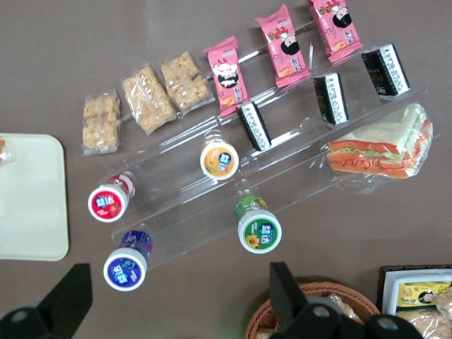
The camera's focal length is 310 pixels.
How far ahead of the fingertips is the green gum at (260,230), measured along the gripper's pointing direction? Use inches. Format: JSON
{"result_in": 8.9}
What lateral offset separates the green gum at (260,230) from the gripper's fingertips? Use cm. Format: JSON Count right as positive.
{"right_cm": 8.2}
